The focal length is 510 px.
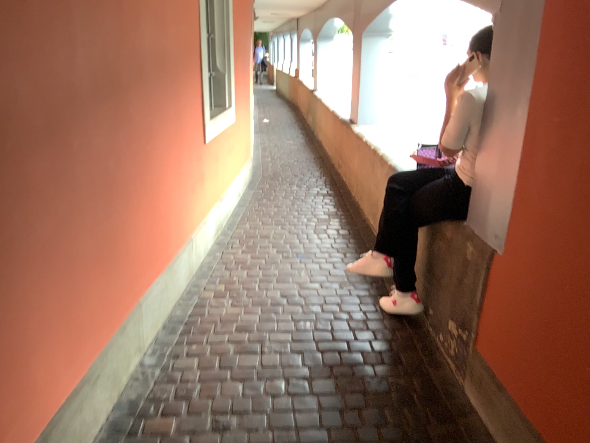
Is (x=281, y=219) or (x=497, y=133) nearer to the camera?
(x=497, y=133)

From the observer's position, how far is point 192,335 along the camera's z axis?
254 cm

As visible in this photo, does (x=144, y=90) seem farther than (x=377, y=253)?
No

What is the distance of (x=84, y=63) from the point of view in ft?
5.47

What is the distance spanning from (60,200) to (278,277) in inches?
70.8

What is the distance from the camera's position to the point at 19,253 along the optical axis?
4.43 feet

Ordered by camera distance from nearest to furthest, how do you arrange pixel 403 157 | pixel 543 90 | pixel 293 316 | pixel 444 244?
pixel 543 90 < pixel 444 244 < pixel 293 316 < pixel 403 157

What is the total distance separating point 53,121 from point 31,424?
871 millimetres

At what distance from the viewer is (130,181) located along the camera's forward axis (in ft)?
6.91

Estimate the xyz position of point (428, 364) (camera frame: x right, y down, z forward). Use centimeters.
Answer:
(61, 65, 233)

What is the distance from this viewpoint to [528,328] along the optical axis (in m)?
1.68

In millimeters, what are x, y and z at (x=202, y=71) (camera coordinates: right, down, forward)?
(-602, -975, 3291)

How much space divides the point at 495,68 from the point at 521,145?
0.36 metres

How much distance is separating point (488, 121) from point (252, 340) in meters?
1.46

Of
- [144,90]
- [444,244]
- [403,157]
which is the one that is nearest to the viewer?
[144,90]

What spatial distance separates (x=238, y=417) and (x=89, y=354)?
61 centimetres

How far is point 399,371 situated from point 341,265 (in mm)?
1165

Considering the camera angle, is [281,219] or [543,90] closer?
[543,90]

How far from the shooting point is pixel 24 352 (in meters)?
1.38

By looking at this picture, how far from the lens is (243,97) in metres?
4.80

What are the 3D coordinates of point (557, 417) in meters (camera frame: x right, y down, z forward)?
(0.78, 0.58, 1.52)

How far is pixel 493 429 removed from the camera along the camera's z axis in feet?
6.26

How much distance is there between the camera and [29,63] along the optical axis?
4.41ft
